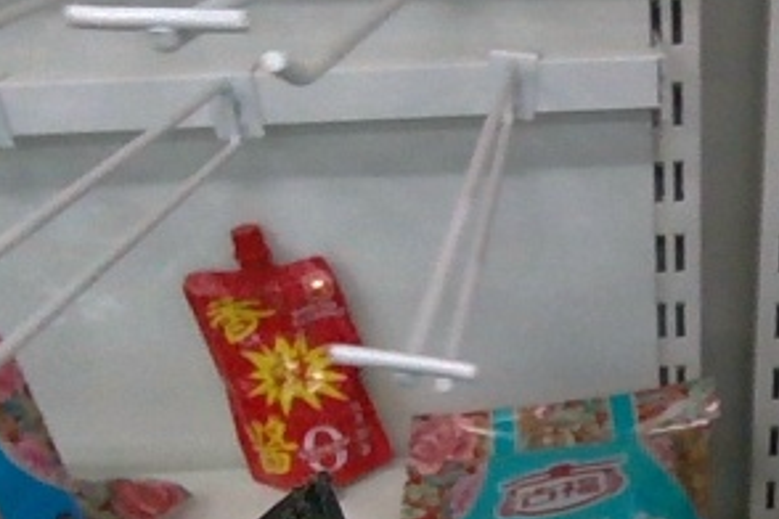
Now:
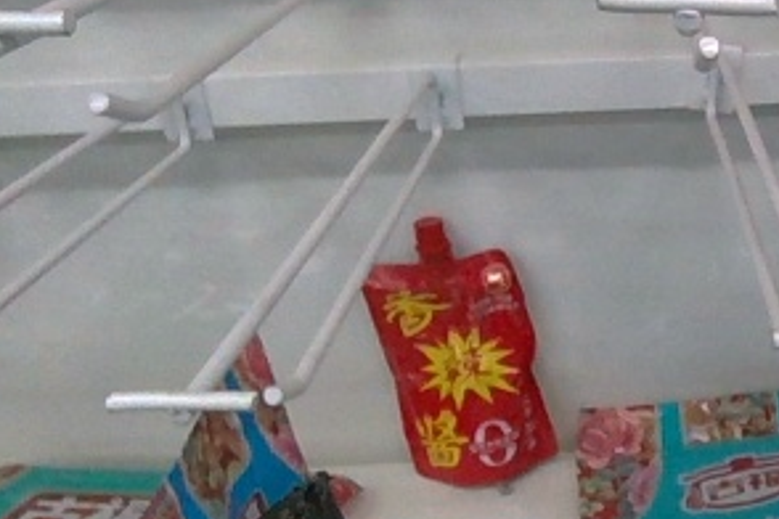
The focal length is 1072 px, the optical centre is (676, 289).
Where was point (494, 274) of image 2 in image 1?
[315, 280]
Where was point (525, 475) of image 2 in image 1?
[358, 481]
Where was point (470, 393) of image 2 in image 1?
[297, 400]
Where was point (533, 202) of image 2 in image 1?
[351, 209]
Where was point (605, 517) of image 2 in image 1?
out of view
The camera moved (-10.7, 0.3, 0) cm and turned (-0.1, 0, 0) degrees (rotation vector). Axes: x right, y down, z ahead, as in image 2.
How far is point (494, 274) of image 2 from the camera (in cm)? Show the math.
In image 1: (315, 280)
Lens distortion: small
With the camera's turn undone = (315, 280) rotated by (0.1, 0, 0) degrees = (315, 278)
Disparity in x = 315 − 494 = -179 px
Pixels from centre = 315 − 676 = -361 px
Depth = (focal length × move right − pixels from centre × move ahead) / disparity = (1072 × (-10.7) − (-361) × 0) / (-179) = (-11470.4 − 0) / (-179) = -11470.4 / (-179) = 64.1 cm
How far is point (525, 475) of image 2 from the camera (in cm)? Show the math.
In image 1: (358, 481)
Lens distortion: small
With the camera's turn undone = (358, 481) rotated by (0.1, 0, 0) degrees = (358, 479)
Disparity in x = 358 − 525 = -167 px
Pixels from centre = 358 − 676 = -318 px
Depth = (focal length × move right − pixels from centre × move ahead) / disparity = (1072 × (-10.7) − (-318) × 0) / (-167) = (-11470.4 − 0) / (-167) = -11470.4 / (-167) = 68.7 cm
